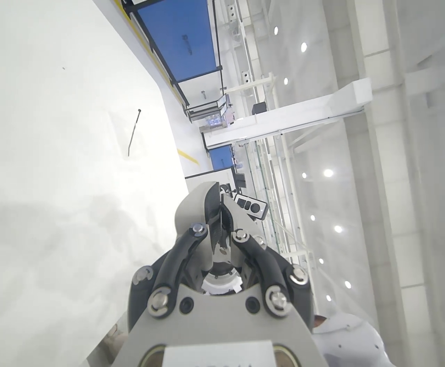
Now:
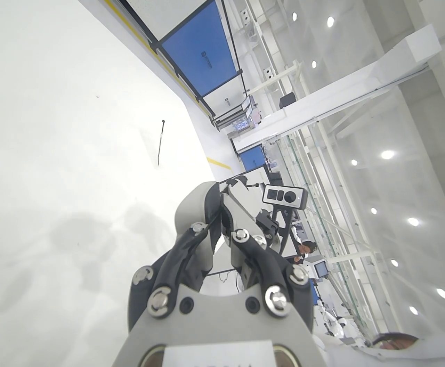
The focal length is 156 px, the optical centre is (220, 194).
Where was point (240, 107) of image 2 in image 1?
[216, 104]
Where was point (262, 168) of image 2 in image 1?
[229, 169]
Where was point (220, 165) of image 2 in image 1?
[189, 159]
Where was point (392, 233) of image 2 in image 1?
[324, 238]
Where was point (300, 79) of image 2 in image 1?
[272, 92]
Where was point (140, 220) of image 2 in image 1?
[106, 213]
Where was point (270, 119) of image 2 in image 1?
[242, 122]
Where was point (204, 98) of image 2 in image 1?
[179, 83]
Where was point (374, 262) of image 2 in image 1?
[307, 260]
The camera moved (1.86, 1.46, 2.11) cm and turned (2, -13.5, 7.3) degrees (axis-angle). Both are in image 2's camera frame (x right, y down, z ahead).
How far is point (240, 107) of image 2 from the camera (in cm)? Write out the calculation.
Match in image 1: (216, 104)
Lens distortion: small
Without the rotation = (216, 104) rotated by (-2, 13.5, -7.3) degrees = (242, 109)
Parallax in x = 242 - 240 = 2 px, too small to triangulate
Depth by eye ~ 361.9 cm
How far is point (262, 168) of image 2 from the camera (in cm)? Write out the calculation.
Match in image 1: (229, 169)
Lens distortion: small
Without the rotation = (229, 169) rotated by (-2, 13.5, -7.3) degrees = (264, 170)
Parallax in x = 264 - 262 = 2 px, too small to triangulate
Depth by eye ~ 117.8 cm
